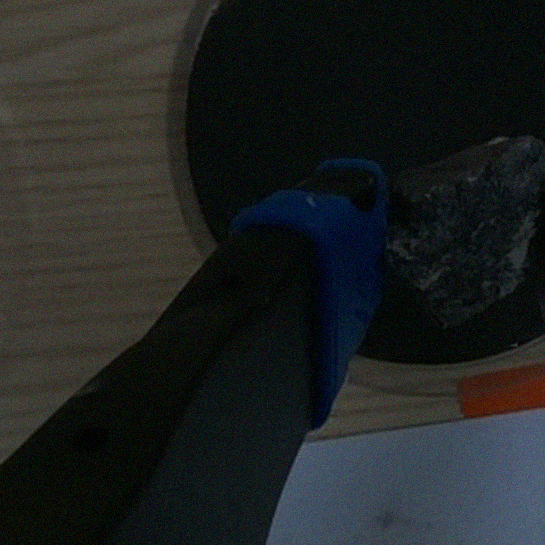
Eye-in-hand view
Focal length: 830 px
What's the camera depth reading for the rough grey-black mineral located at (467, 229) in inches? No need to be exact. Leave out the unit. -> 5
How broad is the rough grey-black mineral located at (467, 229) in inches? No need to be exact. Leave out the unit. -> 1
